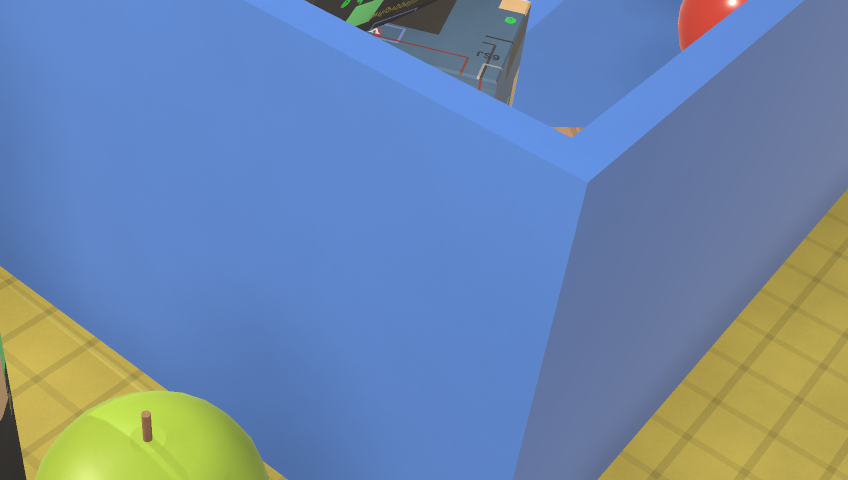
### What is the distance between the camera and pixel <4, 266>?
44.8 cm

### depth from camera for pixel <78, 269>
41.2 cm

### Along the viewing direction, how far away is pixel <11, 77>?
37.7 cm

### Depth of pixel <358, 197> from the viewer?
29.7 cm

### How much more distant from the viewpoint is pixel <832, 157> than pixel <227, 156>?
15.1 cm

### Tell me how far it is between pixel <505, 238> and pixel <11, 77>.
19.1 cm

### Where along the depth axis is pixel <505, 238>, counting from the camera?
27.1 cm

